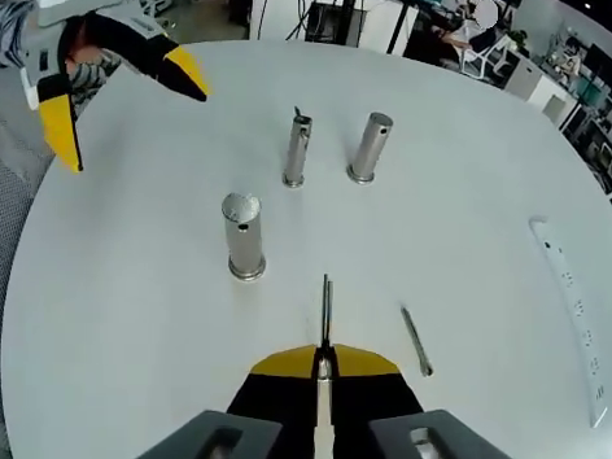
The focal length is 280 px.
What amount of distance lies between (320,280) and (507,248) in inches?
8.06

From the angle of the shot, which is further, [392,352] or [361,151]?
[361,151]

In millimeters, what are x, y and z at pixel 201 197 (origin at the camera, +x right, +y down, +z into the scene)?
(-84, -25, 209)

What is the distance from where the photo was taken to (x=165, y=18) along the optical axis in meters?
2.693

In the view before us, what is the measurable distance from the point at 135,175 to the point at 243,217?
155mm

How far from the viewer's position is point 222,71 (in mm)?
333

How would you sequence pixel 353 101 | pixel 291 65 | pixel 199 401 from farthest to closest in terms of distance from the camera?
pixel 291 65, pixel 353 101, pixel 199 401

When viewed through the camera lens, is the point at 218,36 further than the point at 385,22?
Yes

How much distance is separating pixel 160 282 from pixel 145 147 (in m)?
0.148

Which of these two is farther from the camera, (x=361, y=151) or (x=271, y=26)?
(x=271, y=26)

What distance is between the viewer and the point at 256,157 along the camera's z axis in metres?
0.242

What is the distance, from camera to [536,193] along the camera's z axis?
0.990ft

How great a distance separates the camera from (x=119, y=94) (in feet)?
0.930

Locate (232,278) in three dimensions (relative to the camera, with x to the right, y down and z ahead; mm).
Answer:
(-49, 32, 177)

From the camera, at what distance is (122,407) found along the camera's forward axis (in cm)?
11.4

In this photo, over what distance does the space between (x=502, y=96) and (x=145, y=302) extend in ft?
2.747

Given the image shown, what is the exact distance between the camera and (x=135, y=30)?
131 mm

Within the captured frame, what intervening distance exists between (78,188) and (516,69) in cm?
366.3

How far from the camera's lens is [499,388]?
0.150 meters

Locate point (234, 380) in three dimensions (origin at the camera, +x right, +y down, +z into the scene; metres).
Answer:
(-0.043, 0.089, 0.141)

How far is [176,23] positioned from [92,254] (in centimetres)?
389.8

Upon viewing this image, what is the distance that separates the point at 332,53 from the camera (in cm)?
42.1

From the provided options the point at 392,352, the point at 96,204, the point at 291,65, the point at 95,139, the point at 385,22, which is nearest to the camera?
the point at 392,352
